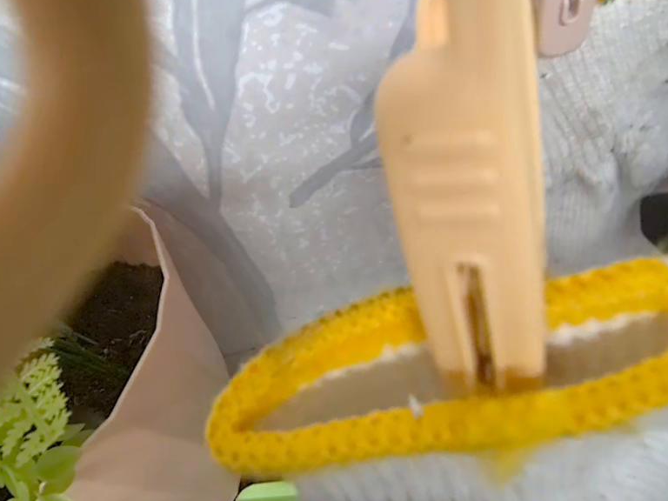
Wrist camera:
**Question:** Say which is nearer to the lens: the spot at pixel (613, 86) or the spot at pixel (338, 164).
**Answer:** Going with the spot at pixel (613, 86).

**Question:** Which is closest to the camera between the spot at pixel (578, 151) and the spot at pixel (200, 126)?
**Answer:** The spot at pixel (578, 151) sits closer.

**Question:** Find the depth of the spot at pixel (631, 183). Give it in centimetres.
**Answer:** 22.0 cm or so.

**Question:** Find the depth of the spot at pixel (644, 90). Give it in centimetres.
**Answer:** Roughly 20.3 cm from the viewpoint.

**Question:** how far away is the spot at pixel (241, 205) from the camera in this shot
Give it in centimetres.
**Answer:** It's roughly 40.5 cm from the lens.

